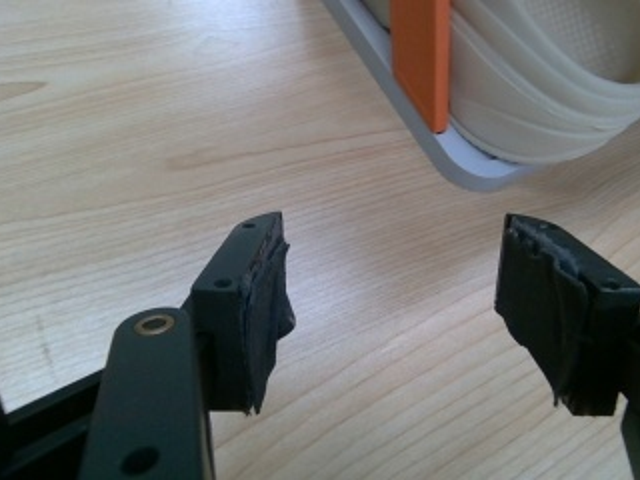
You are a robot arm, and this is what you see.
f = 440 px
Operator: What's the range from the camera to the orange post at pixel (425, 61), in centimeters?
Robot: 18.0
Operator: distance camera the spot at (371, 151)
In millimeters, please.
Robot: 198
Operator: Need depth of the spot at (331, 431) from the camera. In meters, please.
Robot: 0.148
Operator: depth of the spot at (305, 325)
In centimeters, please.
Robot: 16.1
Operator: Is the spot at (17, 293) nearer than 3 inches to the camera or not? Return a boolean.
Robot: false
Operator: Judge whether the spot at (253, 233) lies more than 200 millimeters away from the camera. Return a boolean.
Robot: false
